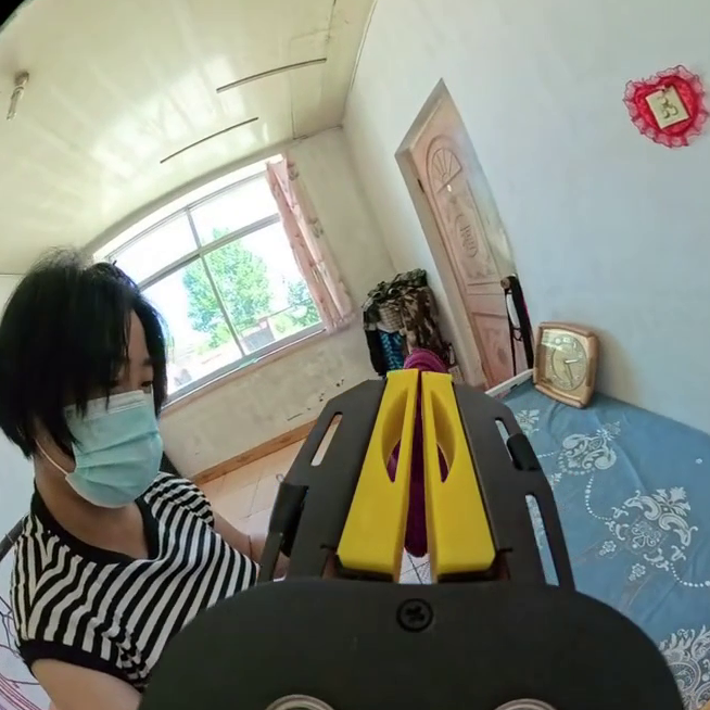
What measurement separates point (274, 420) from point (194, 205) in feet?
9.446

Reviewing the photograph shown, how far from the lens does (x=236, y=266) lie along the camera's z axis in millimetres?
3562

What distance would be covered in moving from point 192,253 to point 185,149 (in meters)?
1.300

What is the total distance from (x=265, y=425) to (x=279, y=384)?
535 mm

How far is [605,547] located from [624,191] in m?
1.093

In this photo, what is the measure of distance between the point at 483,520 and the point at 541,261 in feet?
4.965

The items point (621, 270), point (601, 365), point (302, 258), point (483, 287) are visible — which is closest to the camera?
point (621, 270)

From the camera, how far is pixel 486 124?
1.149m

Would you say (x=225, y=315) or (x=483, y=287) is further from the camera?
(x=225, y=315)

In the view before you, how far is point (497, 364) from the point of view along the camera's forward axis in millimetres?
2187

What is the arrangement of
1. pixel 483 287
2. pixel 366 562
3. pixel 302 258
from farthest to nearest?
pixel 302 258 > pixel 483 287 > pixel 366 562

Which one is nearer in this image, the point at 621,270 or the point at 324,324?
the point at 621,270

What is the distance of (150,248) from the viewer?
3464 mm

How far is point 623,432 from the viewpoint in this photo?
2.680ft

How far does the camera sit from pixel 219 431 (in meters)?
3.596

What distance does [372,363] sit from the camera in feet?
10.634

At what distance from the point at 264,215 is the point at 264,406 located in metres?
2.294

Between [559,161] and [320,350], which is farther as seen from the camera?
[320,350]

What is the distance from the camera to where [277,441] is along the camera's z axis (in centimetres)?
363.9

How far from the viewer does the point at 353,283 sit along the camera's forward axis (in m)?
3.448

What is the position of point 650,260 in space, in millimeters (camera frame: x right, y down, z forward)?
(933, -342, 661)

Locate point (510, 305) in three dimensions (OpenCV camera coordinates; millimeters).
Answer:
(874, -297, 1577)

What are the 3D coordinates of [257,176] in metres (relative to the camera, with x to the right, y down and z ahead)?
(-1.282, -2.221, 3.456)
